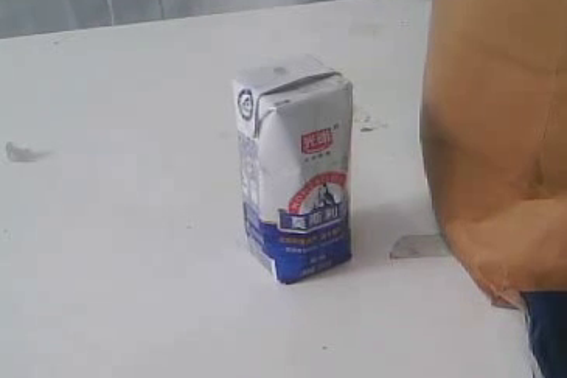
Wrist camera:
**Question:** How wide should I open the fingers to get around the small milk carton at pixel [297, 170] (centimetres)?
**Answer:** Approx. 5.3cm.

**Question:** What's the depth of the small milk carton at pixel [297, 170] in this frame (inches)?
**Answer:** Approx. 13.9in.

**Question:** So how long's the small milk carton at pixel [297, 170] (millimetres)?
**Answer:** Approx. 107mm.

